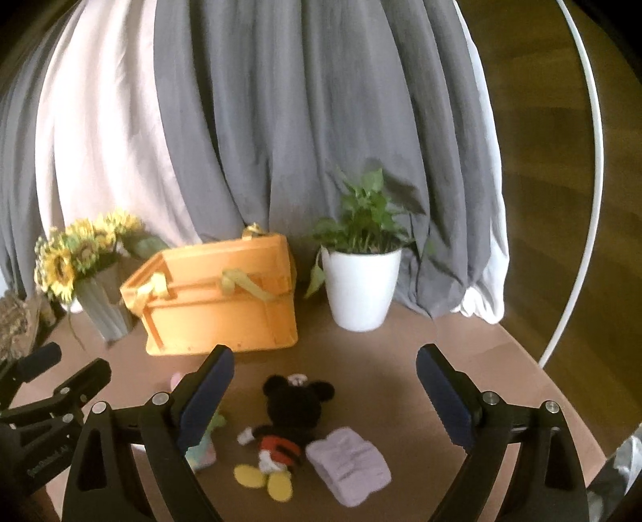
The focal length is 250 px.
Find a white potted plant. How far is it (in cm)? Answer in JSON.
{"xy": [362, 247], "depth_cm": 38.5}
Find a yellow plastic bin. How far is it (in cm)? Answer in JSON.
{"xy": [199, 298], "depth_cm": 33.0}
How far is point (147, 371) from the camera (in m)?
0.326
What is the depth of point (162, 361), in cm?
35.0
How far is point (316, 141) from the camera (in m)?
0.446
